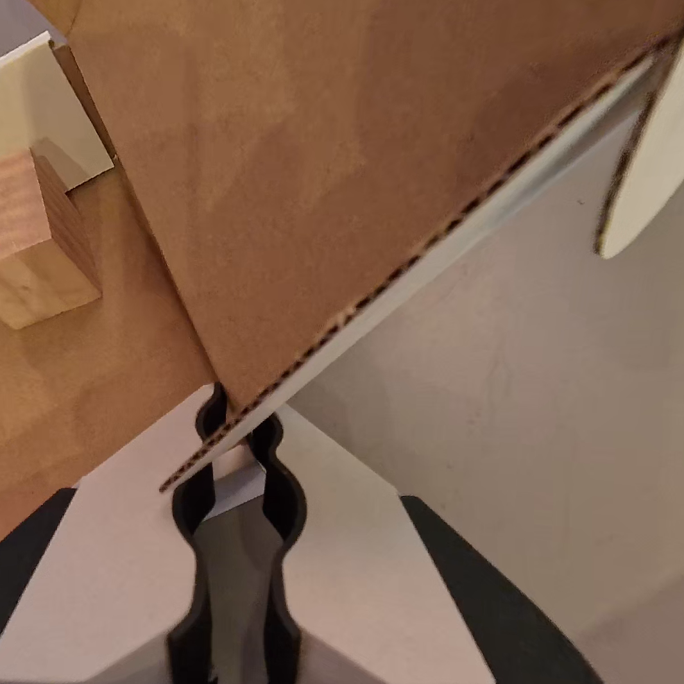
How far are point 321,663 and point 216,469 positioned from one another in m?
0.069

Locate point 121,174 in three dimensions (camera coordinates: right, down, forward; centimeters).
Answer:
(-9.2, -6.6, 21.5)

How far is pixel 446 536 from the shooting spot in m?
0.087

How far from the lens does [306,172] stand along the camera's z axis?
0.114 metres

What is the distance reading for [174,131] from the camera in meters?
0.140

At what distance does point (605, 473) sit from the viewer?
16.8 cm

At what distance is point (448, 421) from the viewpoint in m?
0.175

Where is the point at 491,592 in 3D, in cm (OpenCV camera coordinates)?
(2.2, 3.8, 7.6)

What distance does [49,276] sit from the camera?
173 millimetres

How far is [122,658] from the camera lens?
0.055 metres

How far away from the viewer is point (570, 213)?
0.665 feet

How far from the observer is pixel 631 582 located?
155 millimetres

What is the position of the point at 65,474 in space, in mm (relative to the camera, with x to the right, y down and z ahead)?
(-101, 48, 167)
